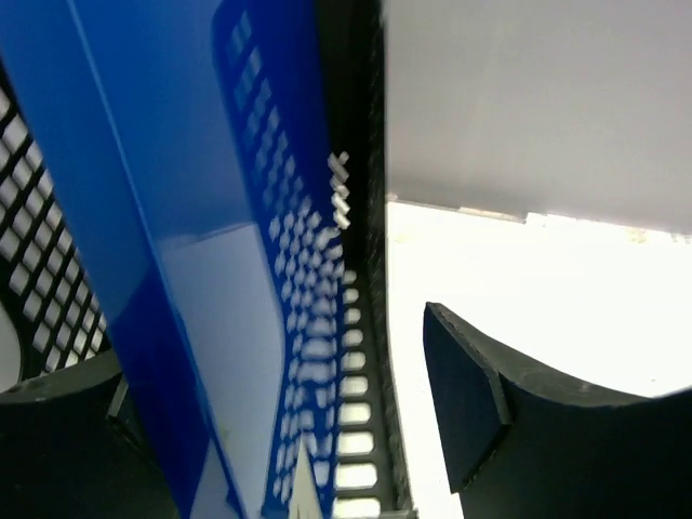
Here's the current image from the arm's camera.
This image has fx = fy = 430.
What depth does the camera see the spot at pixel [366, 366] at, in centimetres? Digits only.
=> 36.2
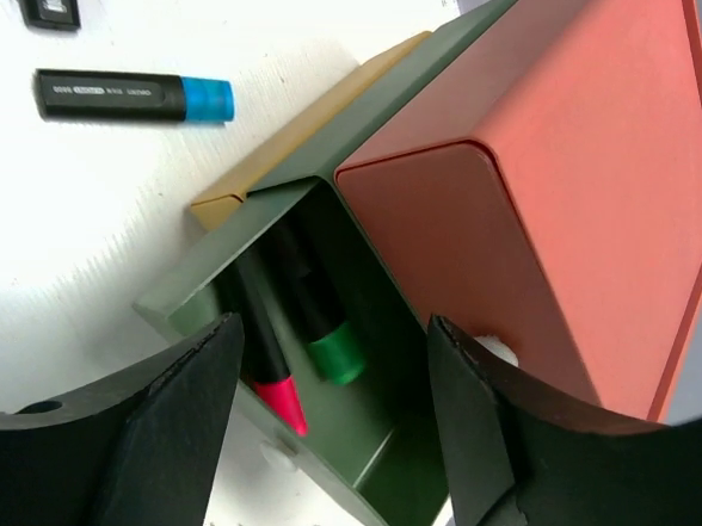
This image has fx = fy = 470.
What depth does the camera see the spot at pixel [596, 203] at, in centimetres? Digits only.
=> 17.1
